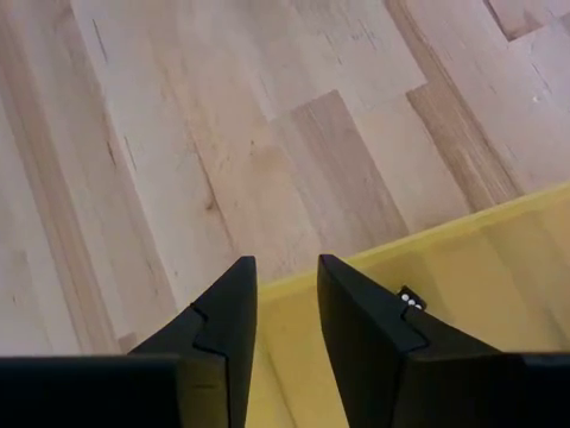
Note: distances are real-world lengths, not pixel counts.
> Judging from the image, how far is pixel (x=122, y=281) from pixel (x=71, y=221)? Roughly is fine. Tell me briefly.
Best guess: 5 cm.
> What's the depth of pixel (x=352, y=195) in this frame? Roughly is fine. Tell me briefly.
21 cm from the camera.
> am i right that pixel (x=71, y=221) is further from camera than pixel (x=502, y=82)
yes
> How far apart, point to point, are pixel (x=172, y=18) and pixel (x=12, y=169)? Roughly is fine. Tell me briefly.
Around 15 cm, point to point.
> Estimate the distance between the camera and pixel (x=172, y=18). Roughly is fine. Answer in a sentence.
The camera is 24 cm from pixel (x=172, y=18).
